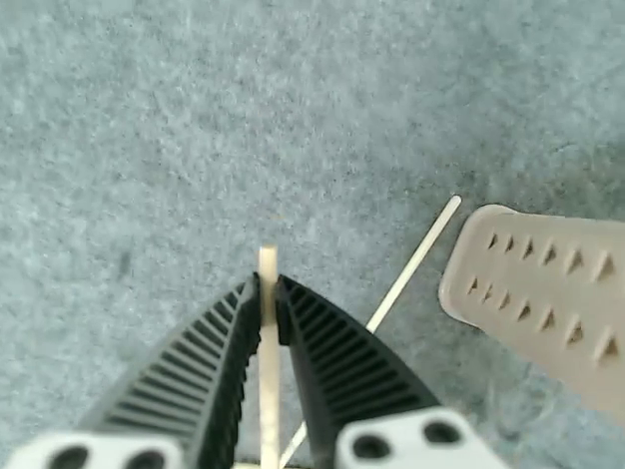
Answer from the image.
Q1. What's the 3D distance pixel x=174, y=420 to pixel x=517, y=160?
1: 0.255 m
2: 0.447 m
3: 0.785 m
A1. 1

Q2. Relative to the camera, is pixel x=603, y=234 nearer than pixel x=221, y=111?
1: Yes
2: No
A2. 1

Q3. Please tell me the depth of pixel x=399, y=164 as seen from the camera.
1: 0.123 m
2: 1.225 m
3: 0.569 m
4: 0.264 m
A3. 4

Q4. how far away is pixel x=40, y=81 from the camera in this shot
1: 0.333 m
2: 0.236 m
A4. 2

